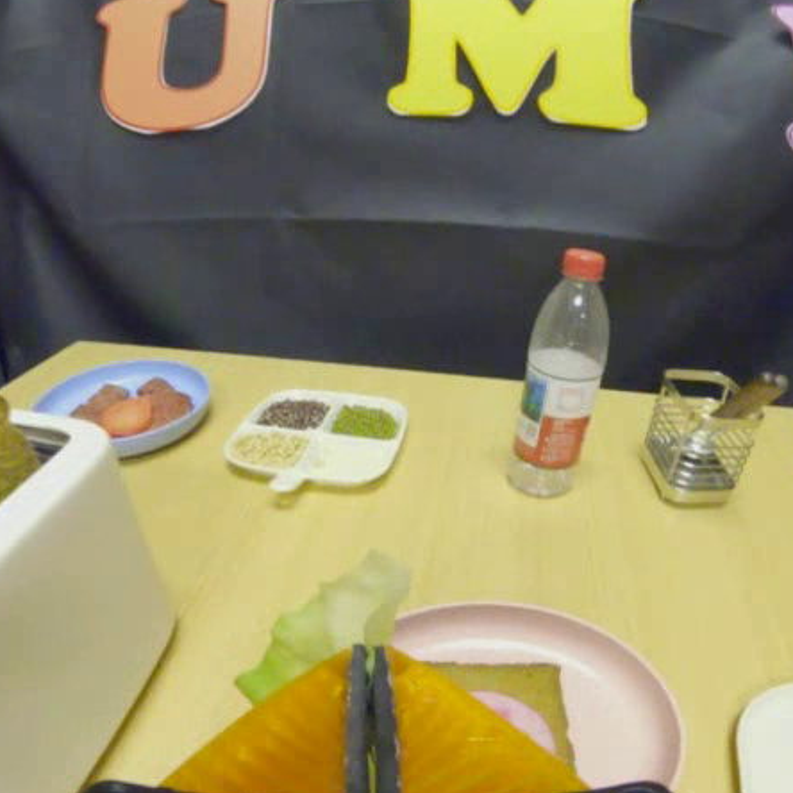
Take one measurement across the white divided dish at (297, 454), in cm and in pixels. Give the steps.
Real size ≈ 16.2 cm
Opposite edges: (227, 441), (402, 441)
Size in pixels = 402 − 227 = 175 px
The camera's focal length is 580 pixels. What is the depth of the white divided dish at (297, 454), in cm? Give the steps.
Depth = focal length × real size / size in pixels = 580 × 16.2 / 175 = 53.7 cm
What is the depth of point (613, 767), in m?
0.23
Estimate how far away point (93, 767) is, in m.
0.21
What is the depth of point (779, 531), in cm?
42.2
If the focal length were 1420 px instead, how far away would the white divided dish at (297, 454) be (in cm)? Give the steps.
Depth = focal length × real size / size in pixels = 1420 × 16.2 / 175 = 131.5 cm
